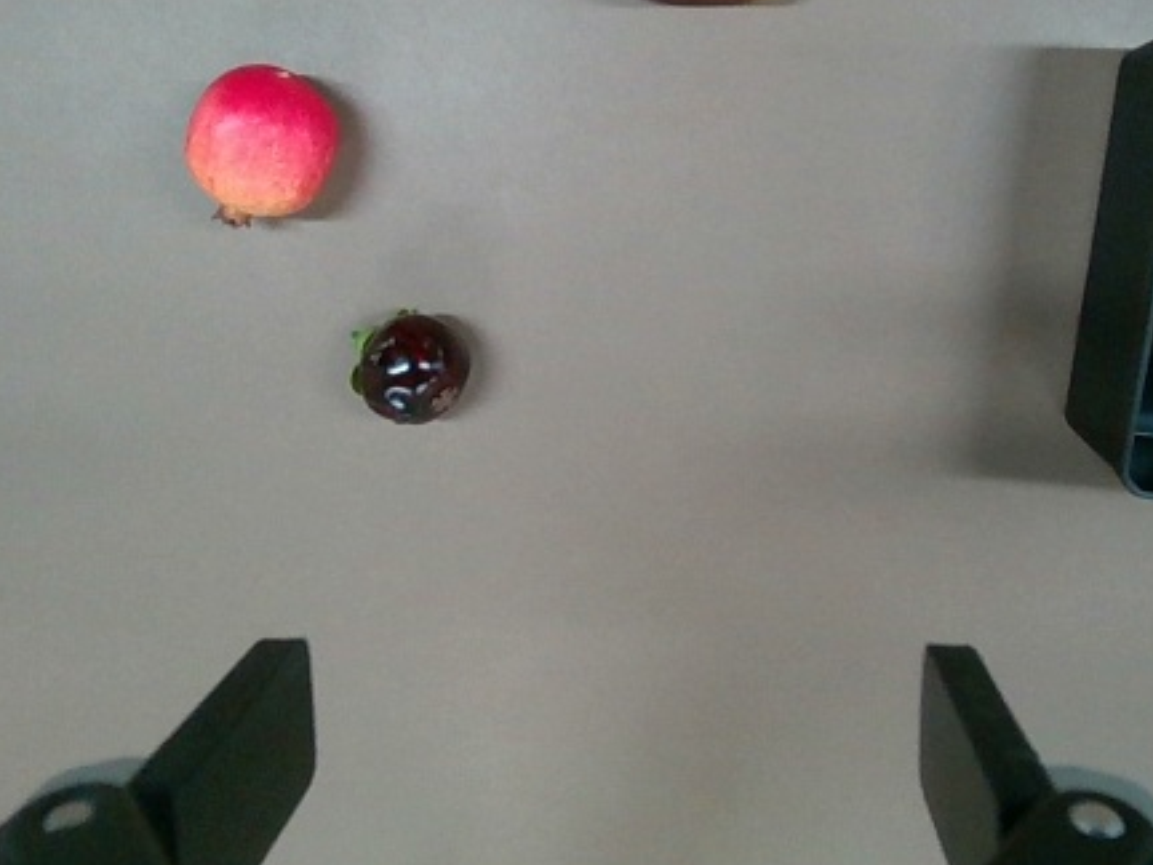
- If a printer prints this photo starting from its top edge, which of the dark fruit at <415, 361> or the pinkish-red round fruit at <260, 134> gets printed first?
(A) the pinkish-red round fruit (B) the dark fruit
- A
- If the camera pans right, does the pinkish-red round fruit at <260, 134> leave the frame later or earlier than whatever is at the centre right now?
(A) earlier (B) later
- A
